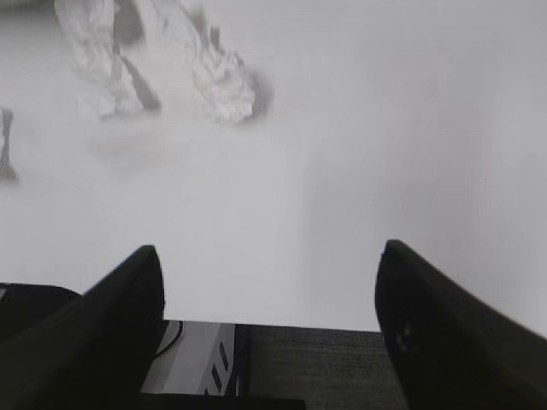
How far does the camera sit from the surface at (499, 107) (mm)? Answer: Looks like 295 mm.
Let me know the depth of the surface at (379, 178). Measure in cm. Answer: Depth: 31 cm.
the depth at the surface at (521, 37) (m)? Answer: Depth: 0.29 m.
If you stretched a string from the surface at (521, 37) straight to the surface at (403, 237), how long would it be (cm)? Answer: Estimated: 16 cm.
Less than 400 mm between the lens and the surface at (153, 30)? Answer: Yes
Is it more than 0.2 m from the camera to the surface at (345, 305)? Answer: Yes
